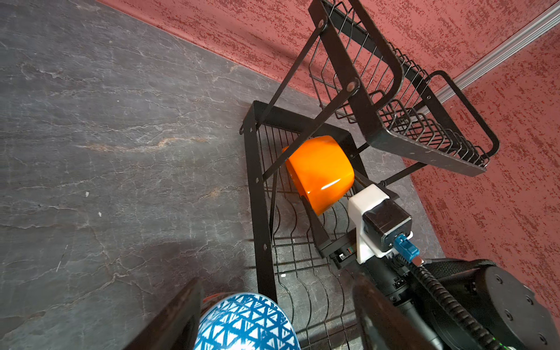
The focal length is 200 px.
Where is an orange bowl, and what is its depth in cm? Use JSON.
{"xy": [319, 168], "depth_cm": 28.3}
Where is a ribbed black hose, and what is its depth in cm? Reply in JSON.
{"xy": [458, 312], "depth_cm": 16.2}
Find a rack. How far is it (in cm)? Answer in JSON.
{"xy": [358, 80], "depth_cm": 17.2}
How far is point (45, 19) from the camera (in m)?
0.31
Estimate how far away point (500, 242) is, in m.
0.56
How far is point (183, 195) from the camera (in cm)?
29.9
